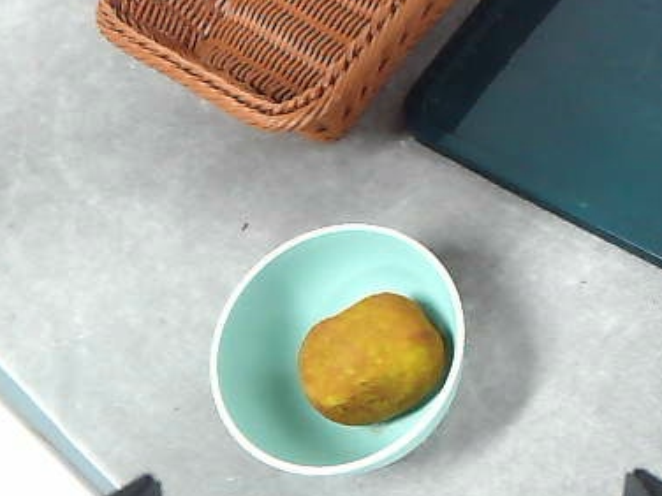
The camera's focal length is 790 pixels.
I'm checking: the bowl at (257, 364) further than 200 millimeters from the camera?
yes
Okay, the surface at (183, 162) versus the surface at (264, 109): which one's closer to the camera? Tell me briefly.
The surface at (264, 109) is nearer.
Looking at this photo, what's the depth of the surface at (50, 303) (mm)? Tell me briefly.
It's 498 millimeters away.
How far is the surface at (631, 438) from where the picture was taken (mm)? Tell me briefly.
I'd estimate 342 millimeters.
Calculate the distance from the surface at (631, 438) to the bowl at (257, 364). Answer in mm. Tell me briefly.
176 millimeters
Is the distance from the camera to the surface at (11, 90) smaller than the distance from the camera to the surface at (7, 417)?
no
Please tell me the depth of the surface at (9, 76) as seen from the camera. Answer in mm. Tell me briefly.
612 millimeters from the camera.
